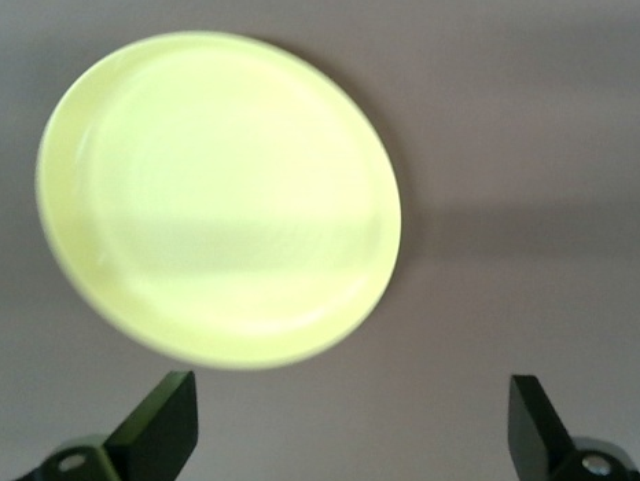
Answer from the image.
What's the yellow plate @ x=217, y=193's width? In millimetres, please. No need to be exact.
about 187 millimetres

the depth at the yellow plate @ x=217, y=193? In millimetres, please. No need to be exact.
about 282 millimetres

